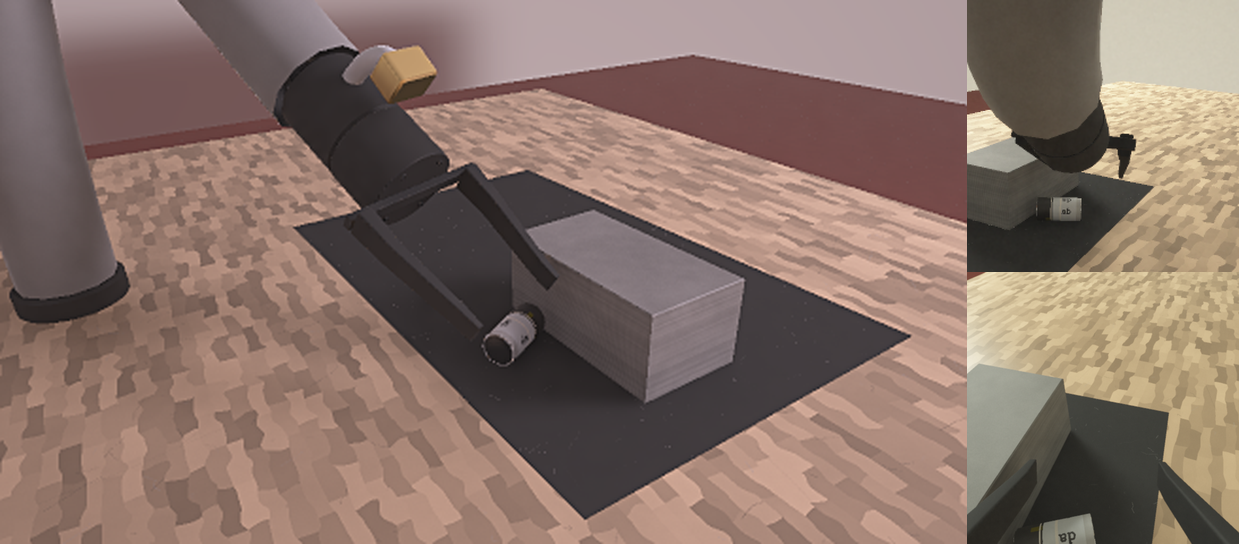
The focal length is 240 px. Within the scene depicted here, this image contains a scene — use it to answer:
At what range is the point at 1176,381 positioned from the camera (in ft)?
0.98

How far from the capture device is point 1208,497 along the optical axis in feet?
0.64

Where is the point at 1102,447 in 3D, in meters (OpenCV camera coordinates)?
(-0.001, 0.038, 0.229)

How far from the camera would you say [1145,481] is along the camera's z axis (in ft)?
0.67

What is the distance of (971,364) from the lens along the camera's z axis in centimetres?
33.0

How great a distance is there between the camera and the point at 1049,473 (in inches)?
8.25

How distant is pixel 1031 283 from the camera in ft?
1.87

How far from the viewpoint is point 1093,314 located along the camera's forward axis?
442 mm

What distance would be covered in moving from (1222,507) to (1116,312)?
1.220 ft

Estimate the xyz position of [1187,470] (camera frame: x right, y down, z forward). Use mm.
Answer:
(74, 55, 211)

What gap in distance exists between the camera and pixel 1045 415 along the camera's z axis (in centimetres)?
17.9

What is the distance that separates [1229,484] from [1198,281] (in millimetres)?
531

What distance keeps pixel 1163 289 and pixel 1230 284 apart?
16.2 cm

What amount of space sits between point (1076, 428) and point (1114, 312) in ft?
0.95

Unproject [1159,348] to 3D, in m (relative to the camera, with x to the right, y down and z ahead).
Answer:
(0.084, -0.089, 0.357)

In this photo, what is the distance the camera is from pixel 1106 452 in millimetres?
225
